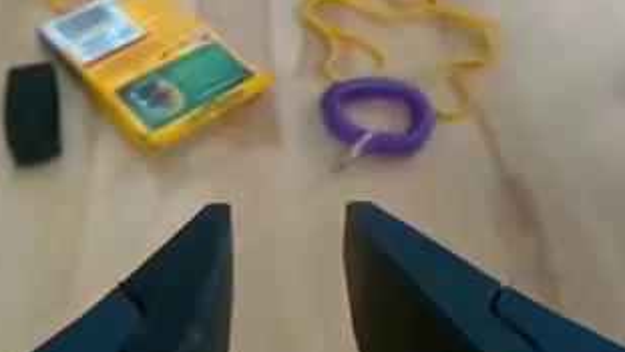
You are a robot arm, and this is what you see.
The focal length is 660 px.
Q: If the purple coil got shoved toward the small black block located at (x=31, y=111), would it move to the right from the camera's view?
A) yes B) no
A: B
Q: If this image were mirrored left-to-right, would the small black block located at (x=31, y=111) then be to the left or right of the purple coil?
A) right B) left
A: A
